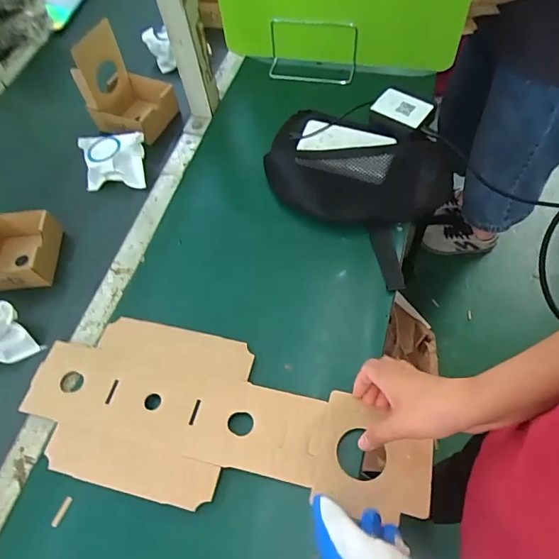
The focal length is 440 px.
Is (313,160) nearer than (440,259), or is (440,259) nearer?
(313,160)

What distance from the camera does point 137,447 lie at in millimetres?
485

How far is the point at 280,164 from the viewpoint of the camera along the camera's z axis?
64.4 cm

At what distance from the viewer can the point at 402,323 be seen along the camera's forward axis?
1267 mm

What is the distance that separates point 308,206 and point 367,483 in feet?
1.206

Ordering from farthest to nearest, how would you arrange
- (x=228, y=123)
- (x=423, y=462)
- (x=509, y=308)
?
(x=509, y=308), (x=228, y=123), (x=423, y=462)

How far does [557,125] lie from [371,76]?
0.402 metres

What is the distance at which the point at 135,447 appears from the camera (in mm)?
483

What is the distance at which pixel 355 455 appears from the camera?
464 mm

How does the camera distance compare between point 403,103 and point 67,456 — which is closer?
point 67,456

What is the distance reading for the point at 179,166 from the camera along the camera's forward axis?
71.6cm

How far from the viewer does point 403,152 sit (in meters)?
0.615

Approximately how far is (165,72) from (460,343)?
3.411ft

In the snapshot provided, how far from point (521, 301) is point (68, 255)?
1.225 metres

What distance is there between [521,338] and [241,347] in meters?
1.031

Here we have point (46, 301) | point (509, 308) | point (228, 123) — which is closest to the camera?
point (46, 301)

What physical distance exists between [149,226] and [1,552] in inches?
16.89

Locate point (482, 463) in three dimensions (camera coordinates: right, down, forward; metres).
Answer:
(0.185, 0.167, 0.402)

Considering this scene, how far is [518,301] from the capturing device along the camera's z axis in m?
1.316

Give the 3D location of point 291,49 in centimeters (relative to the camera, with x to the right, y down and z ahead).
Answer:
(2.2, -43.5, 83.6)

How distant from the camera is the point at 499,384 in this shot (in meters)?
0.347

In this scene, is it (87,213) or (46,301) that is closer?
(46,301)

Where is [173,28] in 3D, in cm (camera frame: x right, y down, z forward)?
(-15.5, -36.7, 64.5)
